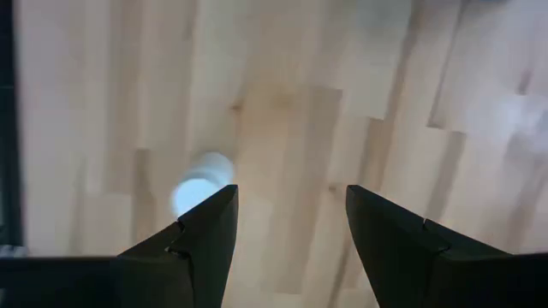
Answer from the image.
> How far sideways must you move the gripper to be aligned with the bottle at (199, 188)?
Around 6.1 centimetres to the left.
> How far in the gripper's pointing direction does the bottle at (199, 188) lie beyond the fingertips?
Close to 7.3 centimetres.
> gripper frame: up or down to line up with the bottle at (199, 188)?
The gripper should go down.
